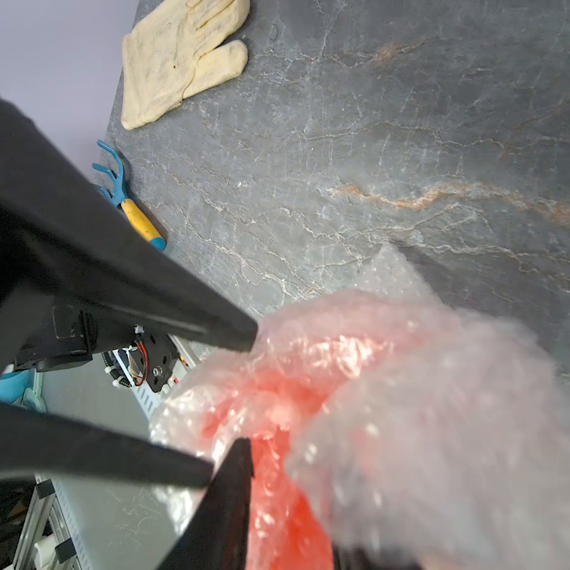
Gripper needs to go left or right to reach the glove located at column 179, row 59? Left.
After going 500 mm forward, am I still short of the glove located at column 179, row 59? No.
